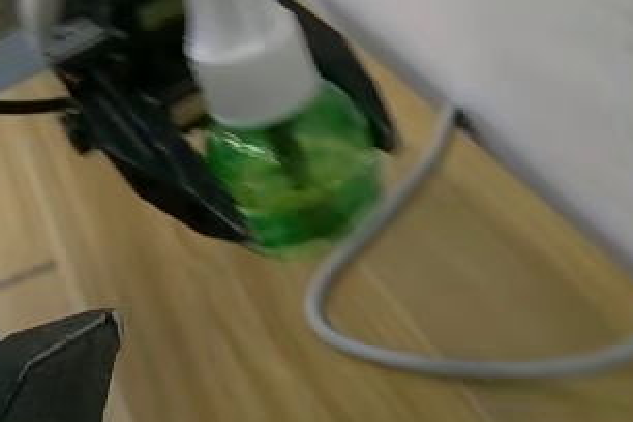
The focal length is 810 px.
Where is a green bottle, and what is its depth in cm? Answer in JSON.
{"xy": [292, 152], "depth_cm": 21.1}
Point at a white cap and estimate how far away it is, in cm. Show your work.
Pixel: (245, 48)
Endpoints: (184, 50), (288, 10)
Size in the image = √((288 - 184)² + (50 - 10)²) = 111 px
Physical size ≈ 2.8 cm
Distance from the camera = focal length · physical size / size in the image = 810 · 2.8 / 111 = 20.4 cm
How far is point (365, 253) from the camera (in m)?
0.444
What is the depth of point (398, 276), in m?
0.423
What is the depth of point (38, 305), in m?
0.485
